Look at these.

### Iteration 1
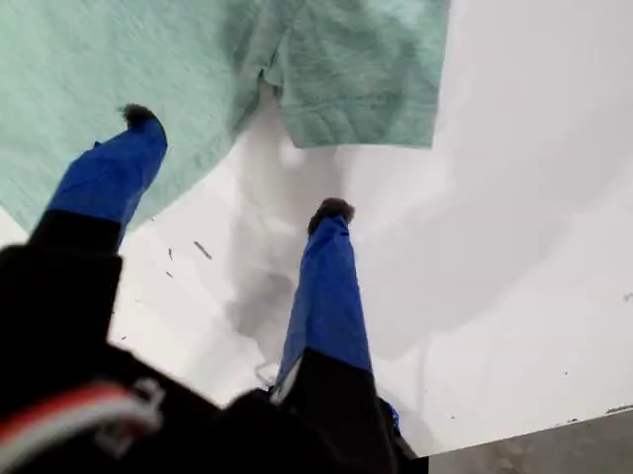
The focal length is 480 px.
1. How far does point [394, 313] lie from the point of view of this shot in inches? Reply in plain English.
The depth is 11.7 in.

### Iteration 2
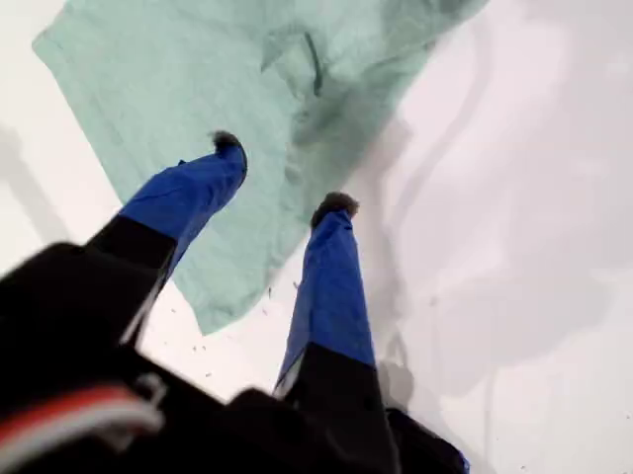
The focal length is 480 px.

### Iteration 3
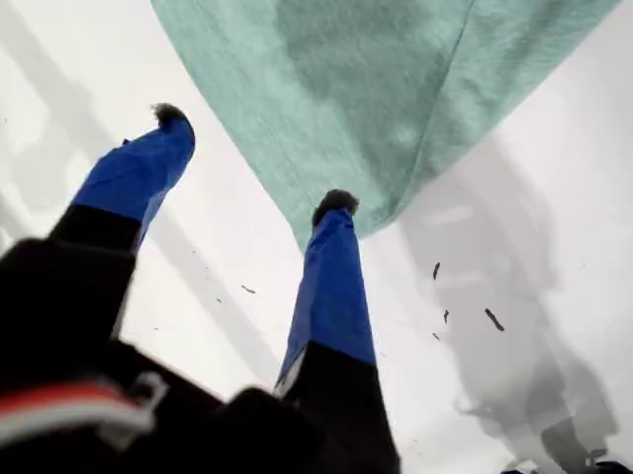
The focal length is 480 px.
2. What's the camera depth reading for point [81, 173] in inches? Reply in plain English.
I'd say 13.0 in.
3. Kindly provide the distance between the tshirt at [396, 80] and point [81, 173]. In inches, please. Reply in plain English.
Roughly 8.9 in.
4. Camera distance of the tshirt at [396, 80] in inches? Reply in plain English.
8.8 in from the camera.

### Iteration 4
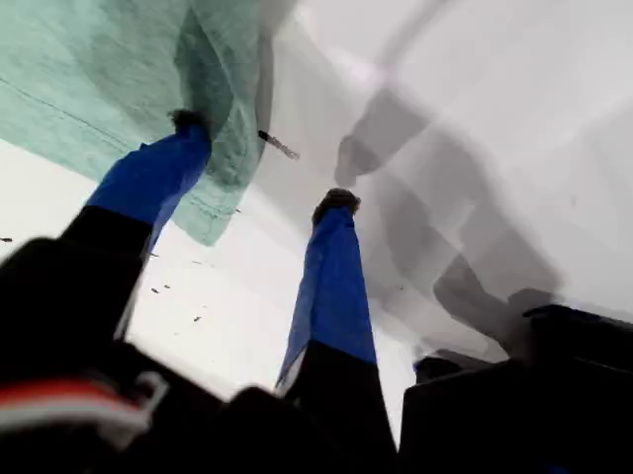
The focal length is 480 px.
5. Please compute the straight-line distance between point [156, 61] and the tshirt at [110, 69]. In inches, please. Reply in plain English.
Looks like 0.7 in.
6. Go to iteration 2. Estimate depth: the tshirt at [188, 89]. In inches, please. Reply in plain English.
It's roughly 13.8 in from the lens.
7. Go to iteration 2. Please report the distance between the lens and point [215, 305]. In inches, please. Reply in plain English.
I'd say 15.7 in.
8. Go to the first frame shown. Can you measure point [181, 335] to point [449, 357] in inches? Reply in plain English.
Approximately 7.8 in.
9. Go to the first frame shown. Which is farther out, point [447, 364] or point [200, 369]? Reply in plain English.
point [200, 369]
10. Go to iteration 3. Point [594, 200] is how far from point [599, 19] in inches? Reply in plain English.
~3.0 in
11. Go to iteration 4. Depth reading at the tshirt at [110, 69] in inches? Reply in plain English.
Looks like 6.5 in.
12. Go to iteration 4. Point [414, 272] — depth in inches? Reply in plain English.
Depth: 7.6 in.
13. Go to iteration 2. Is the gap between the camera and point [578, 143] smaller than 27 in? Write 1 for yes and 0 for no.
1
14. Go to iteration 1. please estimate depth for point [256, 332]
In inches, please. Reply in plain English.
13.8 in or so.
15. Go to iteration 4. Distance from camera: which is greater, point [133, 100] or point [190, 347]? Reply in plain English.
That's point [190, 347].
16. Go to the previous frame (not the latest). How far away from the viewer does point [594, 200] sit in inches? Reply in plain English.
8.5 in, roughly.
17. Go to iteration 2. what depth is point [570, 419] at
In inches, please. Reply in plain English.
14.2 in, roughly.
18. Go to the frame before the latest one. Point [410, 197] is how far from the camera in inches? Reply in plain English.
Close to 9.8 in.
